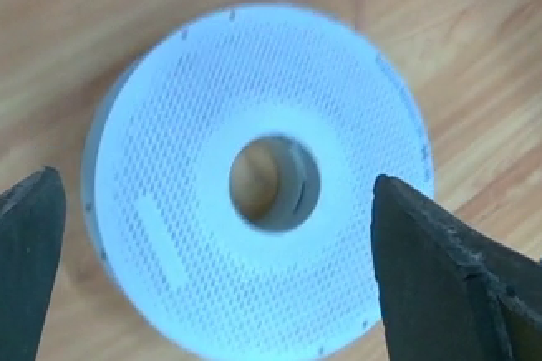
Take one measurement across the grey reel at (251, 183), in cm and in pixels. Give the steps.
True span ≈ 19.8 cm
Endpoints: (181, 347), (325, 15)
Span in pixels = √((325 − 181)² + (347 − 15)²) = 362 px
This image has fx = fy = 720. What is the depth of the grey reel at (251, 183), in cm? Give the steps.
Distance = focal length × true span / span in pixels = 720 × 19.8 / 362 = 39.4 cm
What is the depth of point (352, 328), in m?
0.402
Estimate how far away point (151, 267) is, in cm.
37.1
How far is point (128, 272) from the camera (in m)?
0.367
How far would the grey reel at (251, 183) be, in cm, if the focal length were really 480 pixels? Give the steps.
Distance = focal length × true span / span in pixels = 480 × 19.8 / 362 = 26.3 cm
